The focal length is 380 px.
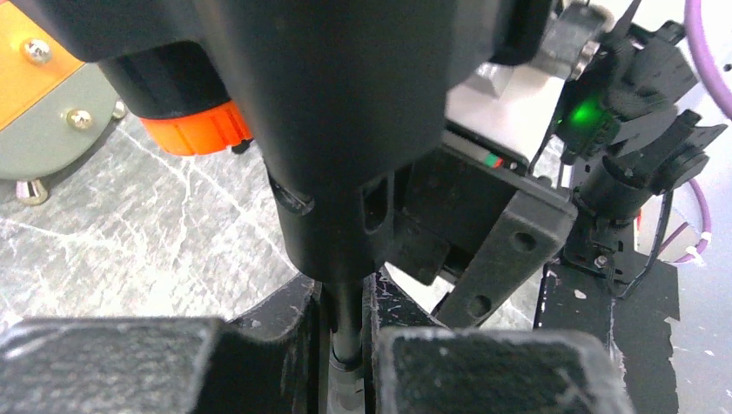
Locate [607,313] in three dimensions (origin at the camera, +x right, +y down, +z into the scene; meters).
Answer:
(0.229, 0.101, 0.352)

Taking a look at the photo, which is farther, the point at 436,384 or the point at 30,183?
the point at 30,183

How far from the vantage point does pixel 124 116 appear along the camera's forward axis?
505 millimetres

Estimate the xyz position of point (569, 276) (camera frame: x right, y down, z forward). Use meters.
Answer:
(0.206, 0.070, 0.378)

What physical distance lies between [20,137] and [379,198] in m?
0.440

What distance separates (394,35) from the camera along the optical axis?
4.6 cm

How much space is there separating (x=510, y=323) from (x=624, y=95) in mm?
219

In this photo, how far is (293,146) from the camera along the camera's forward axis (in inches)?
2.14

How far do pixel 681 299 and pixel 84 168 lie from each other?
0.662 m

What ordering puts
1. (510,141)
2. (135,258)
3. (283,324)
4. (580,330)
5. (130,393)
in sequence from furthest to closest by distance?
(135,258) → (580,330) → (510,141) → (283,324) → (130,393)

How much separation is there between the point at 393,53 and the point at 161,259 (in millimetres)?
389

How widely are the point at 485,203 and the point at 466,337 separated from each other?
0.353 ft

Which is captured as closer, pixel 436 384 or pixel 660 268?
pixel 436 384

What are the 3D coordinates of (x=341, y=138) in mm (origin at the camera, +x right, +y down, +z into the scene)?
(-3, -10, 54)

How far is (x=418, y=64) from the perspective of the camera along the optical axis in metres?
0.050

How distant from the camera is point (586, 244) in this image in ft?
1.289

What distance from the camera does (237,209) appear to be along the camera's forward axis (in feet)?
1.361

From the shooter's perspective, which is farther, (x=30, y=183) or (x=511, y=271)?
(x=30, y=183)

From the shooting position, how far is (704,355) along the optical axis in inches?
12.93

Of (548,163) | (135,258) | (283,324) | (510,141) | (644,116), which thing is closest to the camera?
(283,324)

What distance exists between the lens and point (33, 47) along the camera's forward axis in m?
0.347

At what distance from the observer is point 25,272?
0.353 meters

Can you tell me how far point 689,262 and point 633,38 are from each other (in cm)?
30.8
